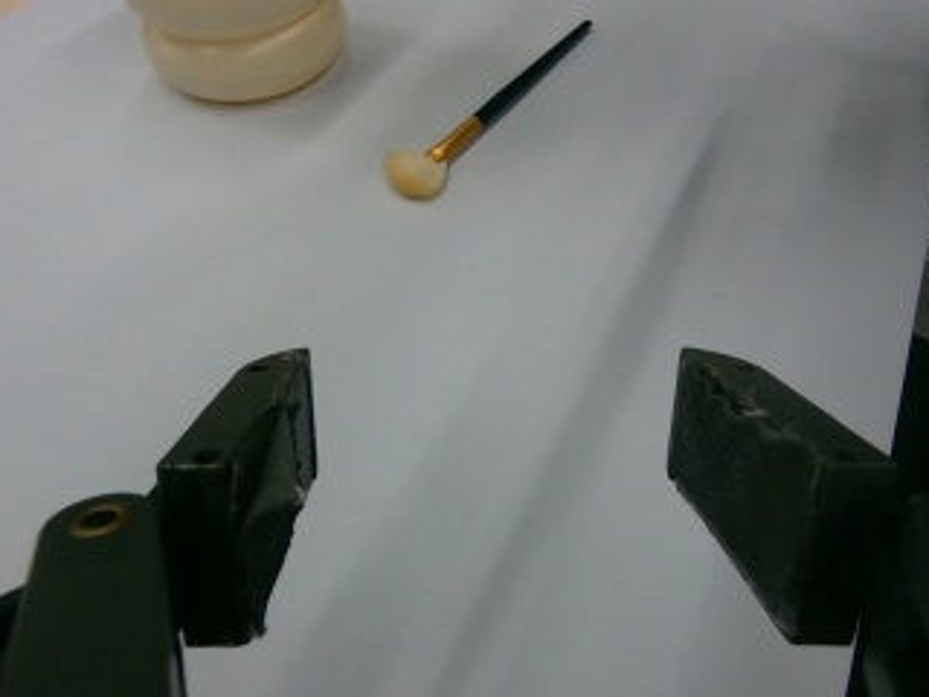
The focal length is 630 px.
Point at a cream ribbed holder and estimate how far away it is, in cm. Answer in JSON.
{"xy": [233, 50], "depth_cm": 29.3}
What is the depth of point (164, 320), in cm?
23.9
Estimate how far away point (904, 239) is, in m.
0.254
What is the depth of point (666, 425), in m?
0.208
